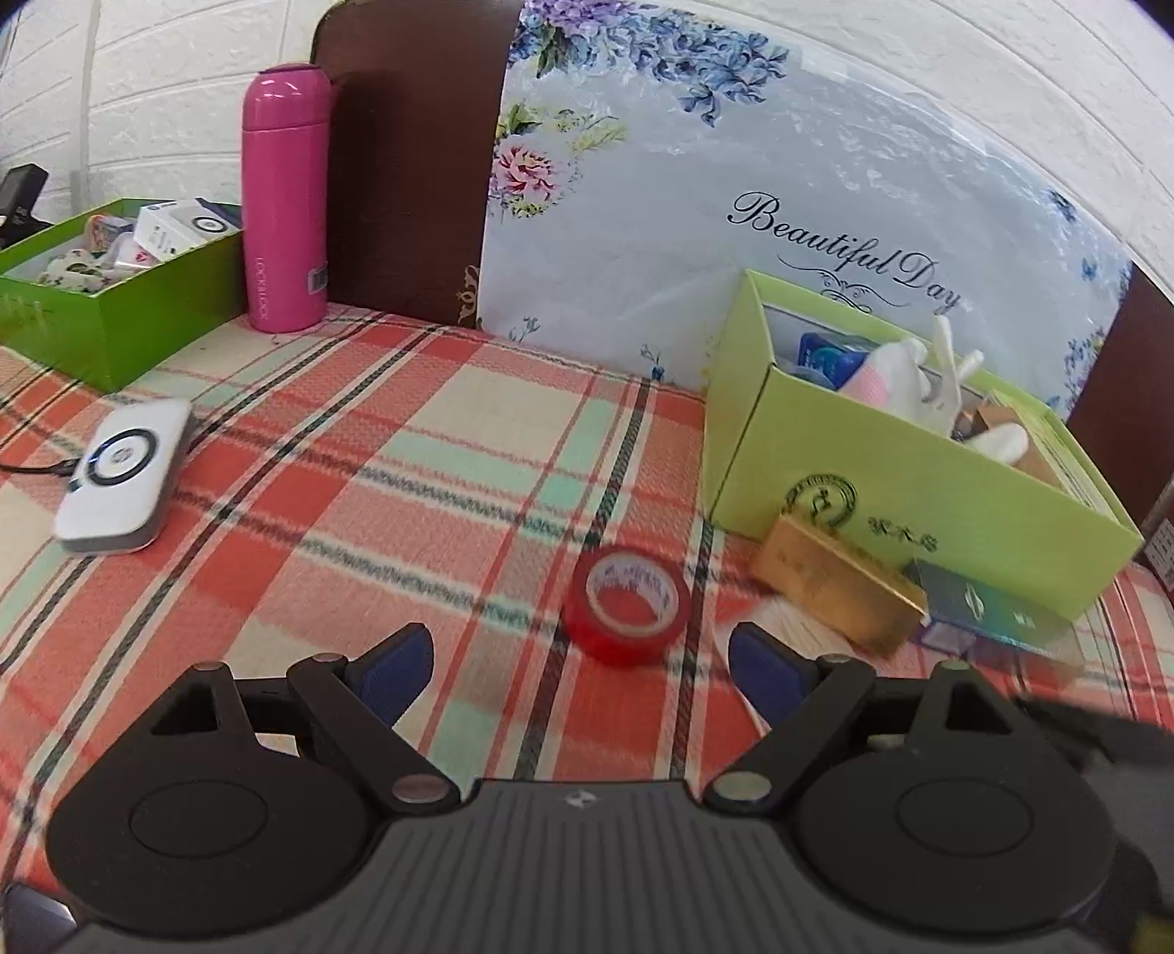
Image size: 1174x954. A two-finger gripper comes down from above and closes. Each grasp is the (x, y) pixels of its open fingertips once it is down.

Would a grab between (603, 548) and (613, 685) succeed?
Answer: Yes

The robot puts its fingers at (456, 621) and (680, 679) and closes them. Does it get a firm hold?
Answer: No

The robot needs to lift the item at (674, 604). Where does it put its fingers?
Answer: [[542, 577], [705, 645]]

